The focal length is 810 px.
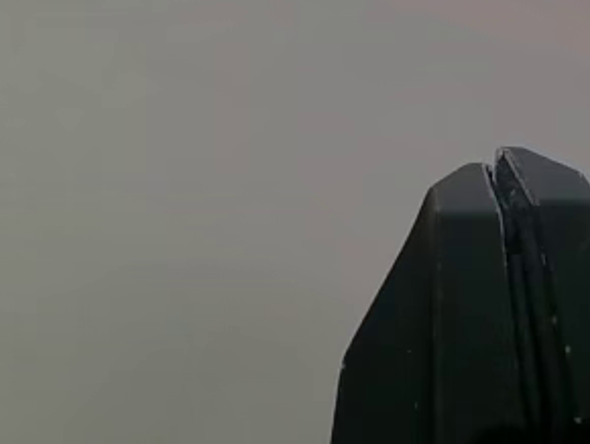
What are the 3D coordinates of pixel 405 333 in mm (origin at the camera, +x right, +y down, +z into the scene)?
(9, 9, 68)

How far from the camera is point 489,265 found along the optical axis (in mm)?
69

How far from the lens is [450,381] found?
6.1cm

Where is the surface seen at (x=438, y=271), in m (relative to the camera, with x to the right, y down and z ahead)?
(0.013, 0.004, 0.070)

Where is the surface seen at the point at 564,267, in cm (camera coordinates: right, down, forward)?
(2.3, 0.4, 6.7)

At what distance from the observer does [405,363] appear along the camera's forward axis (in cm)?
6.6

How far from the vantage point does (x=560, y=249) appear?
69mm

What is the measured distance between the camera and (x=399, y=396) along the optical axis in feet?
0.210

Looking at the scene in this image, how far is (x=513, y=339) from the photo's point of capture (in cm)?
6.4

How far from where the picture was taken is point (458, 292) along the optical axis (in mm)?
67

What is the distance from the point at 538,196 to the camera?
0.247ft

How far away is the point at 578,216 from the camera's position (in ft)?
0.237
